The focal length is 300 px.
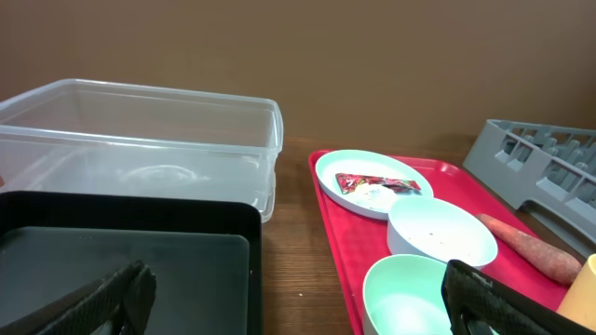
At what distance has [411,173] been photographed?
51.9cm

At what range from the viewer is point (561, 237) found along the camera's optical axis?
1.458 feet

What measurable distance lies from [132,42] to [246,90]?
209 mm

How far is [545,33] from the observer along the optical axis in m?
0.58

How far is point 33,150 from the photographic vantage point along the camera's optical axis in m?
0.31

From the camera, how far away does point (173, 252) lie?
1.047 ft

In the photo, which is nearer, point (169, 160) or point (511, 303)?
point (511, 303)

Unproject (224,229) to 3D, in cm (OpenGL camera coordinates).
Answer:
(-8.5, -7.0, -35.2)

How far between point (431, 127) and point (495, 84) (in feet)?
0.50

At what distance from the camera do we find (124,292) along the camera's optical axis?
80 millimetres

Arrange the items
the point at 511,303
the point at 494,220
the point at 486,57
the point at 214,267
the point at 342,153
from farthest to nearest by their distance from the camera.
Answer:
the point at 486,57 > the point at 342,153 > the point at 494,220 > the point at 214,267 > the point at 511,303

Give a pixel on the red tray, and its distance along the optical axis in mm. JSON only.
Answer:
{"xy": [352, 245], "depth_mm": 370}

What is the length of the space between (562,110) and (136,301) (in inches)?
34.60

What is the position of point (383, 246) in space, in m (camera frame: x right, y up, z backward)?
(0.106, -0.096, -0.376)

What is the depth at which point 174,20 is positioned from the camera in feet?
1.67

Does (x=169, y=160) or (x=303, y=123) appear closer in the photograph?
(x=169, y=160)

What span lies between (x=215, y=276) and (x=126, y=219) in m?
0.12

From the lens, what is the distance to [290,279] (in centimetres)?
31.5
